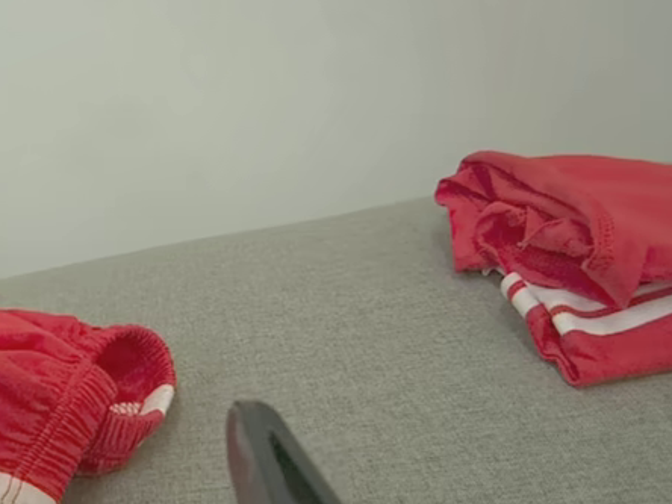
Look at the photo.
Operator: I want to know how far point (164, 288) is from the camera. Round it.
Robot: ~16 inches
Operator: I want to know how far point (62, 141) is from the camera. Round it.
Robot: ~23 inches
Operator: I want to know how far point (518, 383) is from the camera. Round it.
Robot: ~12 inches
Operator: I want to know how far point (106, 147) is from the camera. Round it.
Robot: ~23 inches
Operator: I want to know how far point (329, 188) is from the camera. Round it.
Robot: ~26 inches
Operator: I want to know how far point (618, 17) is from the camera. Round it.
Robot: ~26 inches
